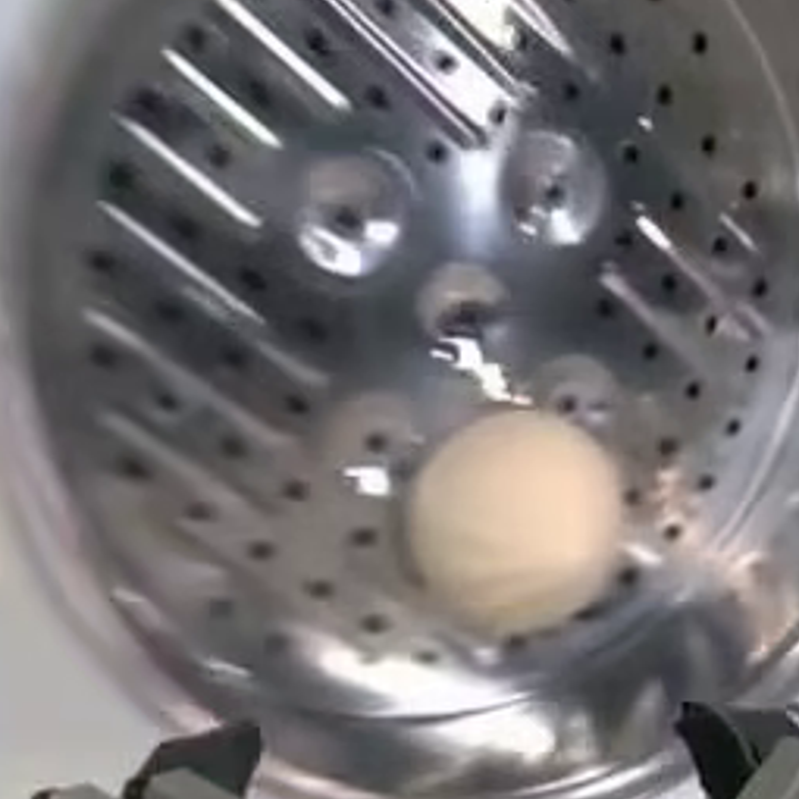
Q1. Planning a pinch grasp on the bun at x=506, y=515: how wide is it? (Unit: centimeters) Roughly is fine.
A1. My estimate is 7 centimeters.

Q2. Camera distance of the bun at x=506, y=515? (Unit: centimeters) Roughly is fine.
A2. Somewhere near 32 centimeters.

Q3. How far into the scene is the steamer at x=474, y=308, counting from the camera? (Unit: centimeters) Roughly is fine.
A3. It's roughly 35 centimeters from the lens.

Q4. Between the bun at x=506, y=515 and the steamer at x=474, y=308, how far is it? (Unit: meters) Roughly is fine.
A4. Approximately 0.07 meters.

